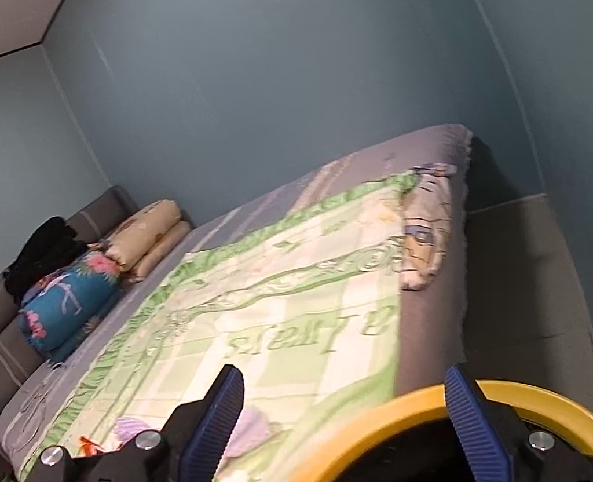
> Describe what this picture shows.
A tilted view of a bed with a green and white blanket and a pile of pillows against blue-grey walls, with two gripper fingers and a yellow-rimmed container in front.
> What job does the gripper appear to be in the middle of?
It seems to be tidying a bedroom, perhaps picking up laundry or making the bed.
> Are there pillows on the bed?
Yes, there are.
> Would point <297, 322> be farther from the viewpoint than the narrow grey floor strip @ <518, 277>? Write 1 for yes and 0 for no.
0
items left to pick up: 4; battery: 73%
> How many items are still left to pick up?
There are 4 items left to pick up.
